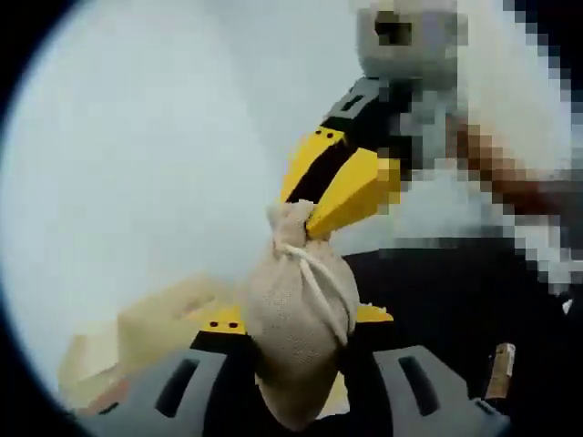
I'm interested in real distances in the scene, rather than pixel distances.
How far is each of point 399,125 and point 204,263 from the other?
0.459 metres

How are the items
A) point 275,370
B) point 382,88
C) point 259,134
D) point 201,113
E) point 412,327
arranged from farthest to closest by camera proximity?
1. point 259,134
2. point 201,113
3. point 412,327
4. point 382,88
5. point 275,370

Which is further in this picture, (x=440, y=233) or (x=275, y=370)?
(x=440, y=233)

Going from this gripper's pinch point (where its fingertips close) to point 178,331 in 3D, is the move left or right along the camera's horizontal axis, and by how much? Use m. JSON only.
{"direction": "left", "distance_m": 0.196}

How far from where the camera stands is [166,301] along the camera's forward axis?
0.296 metres

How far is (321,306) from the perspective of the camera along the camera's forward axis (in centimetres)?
7.0

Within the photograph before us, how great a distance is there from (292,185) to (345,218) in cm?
3.0

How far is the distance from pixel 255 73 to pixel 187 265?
0.664 metres

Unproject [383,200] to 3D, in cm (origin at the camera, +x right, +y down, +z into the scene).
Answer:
(3.8, -0.8, 7.8)

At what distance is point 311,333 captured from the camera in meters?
0.068

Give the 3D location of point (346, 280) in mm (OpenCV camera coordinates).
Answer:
(22, 27, 80)

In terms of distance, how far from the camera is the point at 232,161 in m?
0.545

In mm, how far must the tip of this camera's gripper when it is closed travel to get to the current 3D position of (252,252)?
441

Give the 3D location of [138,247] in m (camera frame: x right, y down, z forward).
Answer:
(-0.321, 0.057, 0.294)

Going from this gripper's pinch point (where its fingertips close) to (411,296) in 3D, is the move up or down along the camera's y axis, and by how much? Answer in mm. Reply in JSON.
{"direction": "down", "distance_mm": 87}

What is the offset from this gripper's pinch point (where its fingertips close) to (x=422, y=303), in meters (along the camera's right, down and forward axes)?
(0.211, 0.089, 0.123)

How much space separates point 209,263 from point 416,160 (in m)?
0.464

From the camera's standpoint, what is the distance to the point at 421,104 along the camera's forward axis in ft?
0.244

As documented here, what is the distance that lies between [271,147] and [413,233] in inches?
20.52

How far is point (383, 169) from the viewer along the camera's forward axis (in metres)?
0.073

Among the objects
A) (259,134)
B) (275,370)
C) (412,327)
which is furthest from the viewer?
(259,134)

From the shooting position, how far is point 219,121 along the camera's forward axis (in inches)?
20.61

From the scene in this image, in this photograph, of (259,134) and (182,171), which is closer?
(182,171)

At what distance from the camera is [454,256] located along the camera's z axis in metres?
0.314

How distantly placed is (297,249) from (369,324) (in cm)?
4.9

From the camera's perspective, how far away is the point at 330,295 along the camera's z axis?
76 millimetres

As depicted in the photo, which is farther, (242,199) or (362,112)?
(242,199)
